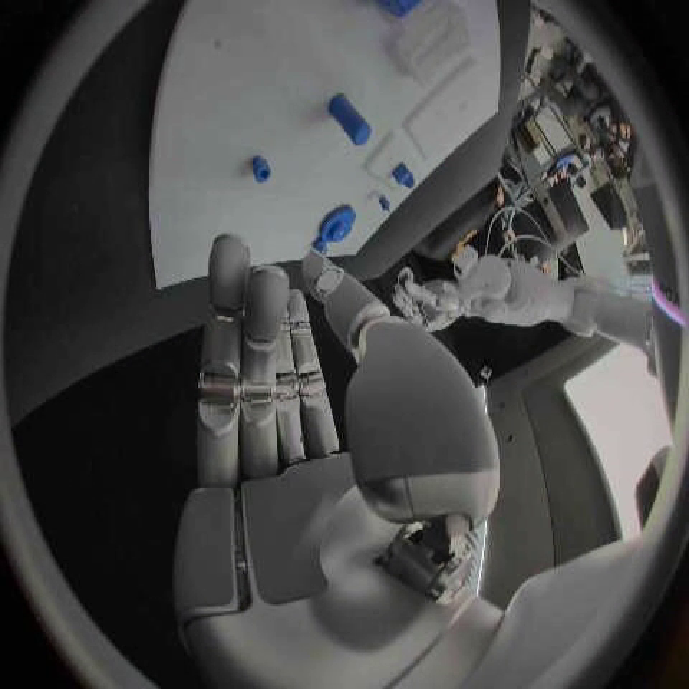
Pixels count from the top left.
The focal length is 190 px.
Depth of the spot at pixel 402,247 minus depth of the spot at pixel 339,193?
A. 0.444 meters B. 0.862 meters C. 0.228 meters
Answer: A
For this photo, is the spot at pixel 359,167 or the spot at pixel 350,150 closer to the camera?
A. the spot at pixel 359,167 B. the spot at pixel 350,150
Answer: B
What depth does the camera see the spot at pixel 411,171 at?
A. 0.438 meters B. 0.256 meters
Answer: B
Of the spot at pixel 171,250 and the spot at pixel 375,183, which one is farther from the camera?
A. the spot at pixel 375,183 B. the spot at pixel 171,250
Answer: A
